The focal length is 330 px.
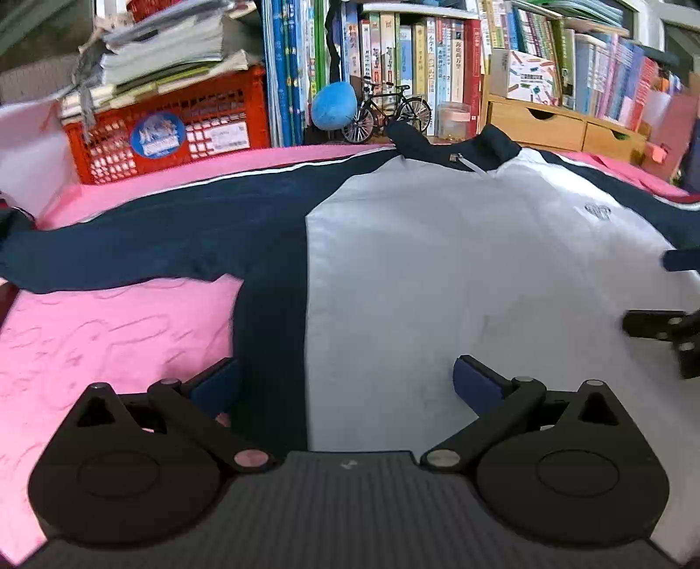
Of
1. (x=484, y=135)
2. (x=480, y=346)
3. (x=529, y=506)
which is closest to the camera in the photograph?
(x=529, y=506)

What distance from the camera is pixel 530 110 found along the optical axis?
45.8 centimetres

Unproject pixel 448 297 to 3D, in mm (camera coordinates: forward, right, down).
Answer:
(167, 52, 6)

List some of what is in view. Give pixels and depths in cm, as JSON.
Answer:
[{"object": "blue plush ball", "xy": [332, 107], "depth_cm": 41.5}, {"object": "red plastic lattice crate", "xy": [174, 131], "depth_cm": 41.1}, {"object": "small model bicycle", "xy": [389, 111], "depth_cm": 47.1}, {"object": "pink quilted bed cover", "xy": [109, 332], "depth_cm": 17.2}, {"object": "jacket", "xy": [437, 262], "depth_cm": 19.2}]

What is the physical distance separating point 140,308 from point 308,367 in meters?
0.14

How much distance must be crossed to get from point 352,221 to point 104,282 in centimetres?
20.4

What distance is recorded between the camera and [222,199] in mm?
279

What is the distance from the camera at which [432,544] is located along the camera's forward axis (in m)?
0.04

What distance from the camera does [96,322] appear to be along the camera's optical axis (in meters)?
0.18

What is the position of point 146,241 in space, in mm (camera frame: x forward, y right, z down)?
(232, -168, -36)

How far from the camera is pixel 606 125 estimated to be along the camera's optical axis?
0.46 metres

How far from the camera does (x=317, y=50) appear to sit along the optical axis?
39.4 centimetres

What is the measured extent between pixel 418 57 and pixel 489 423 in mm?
559

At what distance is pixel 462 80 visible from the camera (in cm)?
45.6

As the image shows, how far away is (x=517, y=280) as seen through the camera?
17.9cm

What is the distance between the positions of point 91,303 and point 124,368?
0.289 feet

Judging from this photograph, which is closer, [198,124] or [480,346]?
[480,346]

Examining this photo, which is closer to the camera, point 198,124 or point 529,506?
point 529,506
